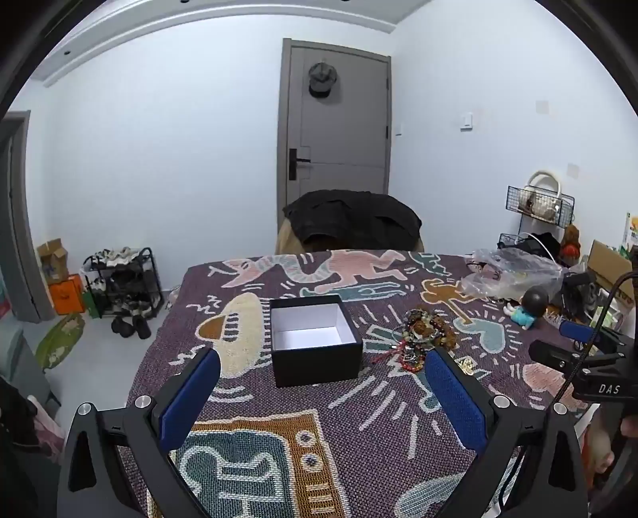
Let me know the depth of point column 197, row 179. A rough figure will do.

149 centimetres

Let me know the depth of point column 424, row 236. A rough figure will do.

149 centimetres

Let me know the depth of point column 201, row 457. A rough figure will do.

17 centimetres

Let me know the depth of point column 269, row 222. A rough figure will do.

178 centimetres

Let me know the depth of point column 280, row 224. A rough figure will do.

180 centimetres

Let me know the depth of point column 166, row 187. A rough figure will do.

144 centimetres

